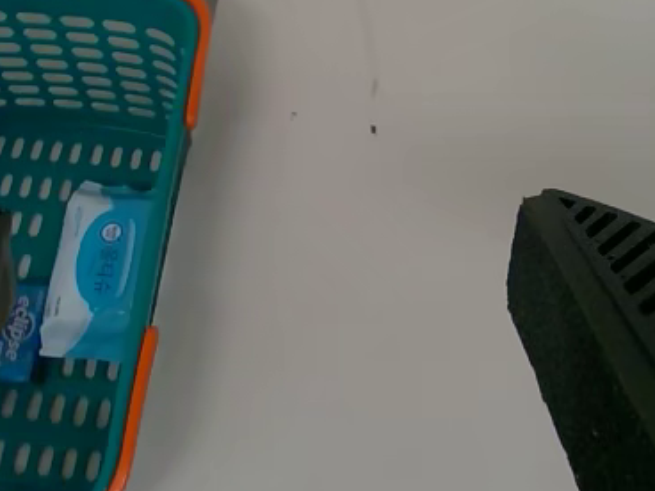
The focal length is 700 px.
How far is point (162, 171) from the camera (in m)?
0.40
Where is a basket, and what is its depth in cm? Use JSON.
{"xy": [9, 82], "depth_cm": 60.3}
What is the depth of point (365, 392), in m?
0.42
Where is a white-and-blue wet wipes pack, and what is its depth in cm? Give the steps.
Location: (91, 287)
Edges: (79, 356), (113, 186)
Size in pixels = √((113 − 79)² + (356 − 186)²) = 173 px
Real size ≈ 13.8 cm
Depth = focal length × real size / size in pixels = 700 × 13.8 / 173 = 55.8 cm
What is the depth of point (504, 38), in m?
0.53
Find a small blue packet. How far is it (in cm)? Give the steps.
Location: (13, 353)
Edges: (3, 381), (38, 284)
Size in pixels = √((38 − 3)² + (381 − 284)²) = 103 px
Real size ≈ 7.6 cm
Depth = focal length × real size / size in pixels = 700 × 7.6 / 103 = 51.7 cm
